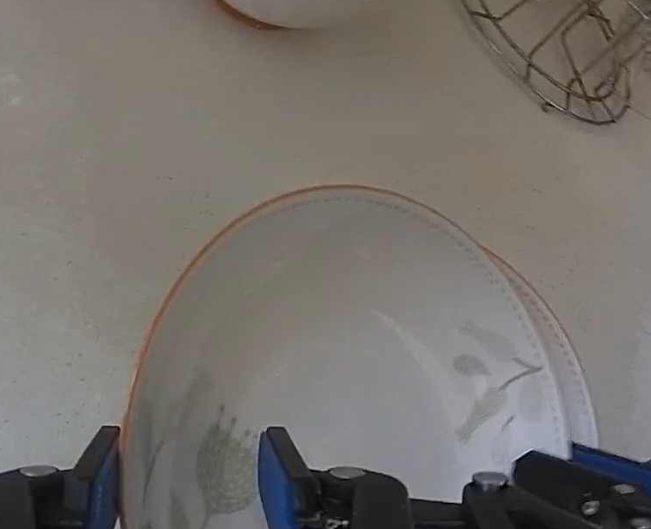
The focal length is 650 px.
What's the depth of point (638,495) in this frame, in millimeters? Approximately 192 mm.
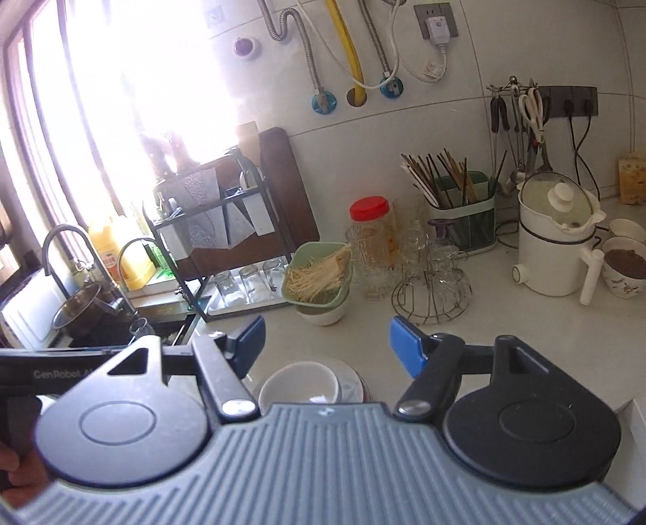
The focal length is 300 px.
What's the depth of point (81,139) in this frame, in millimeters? Approximately 770 mm.
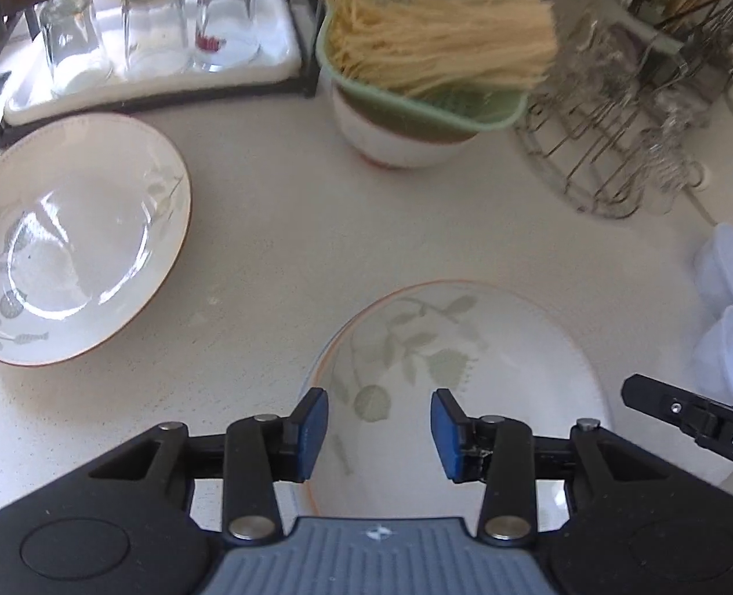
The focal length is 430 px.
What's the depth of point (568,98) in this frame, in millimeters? Approximately 363 mm.
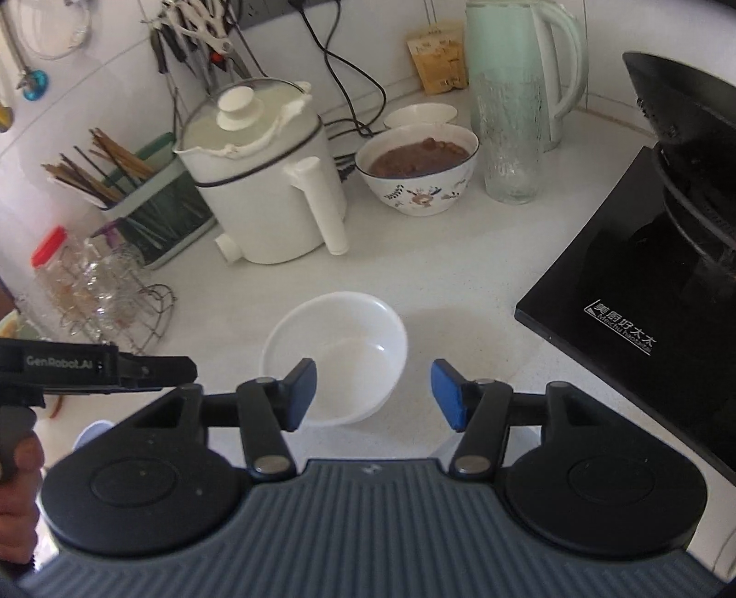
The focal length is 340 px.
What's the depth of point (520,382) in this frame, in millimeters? Approximately 246 mm.
